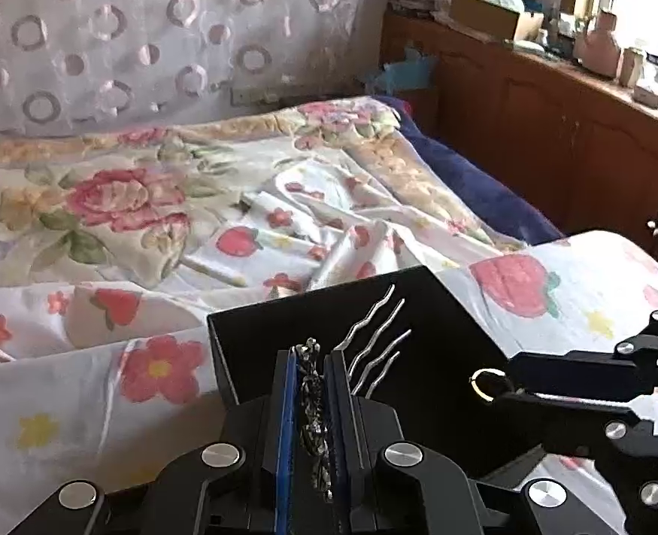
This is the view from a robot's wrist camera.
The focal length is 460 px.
What's the distance between point <577, 291> and point <59, 241> (cm)?

82.2 cm

Can you tell if point <605, 370> is closer to the camera than point <59, 241>? Yes or no?

Yes

Which one is more distant from the lens: point <541, 400> or point <453, 78>?

Point <453, 78>

Point <577, 291> is it farther from camera than point <582, 20>? Yes or no?

No

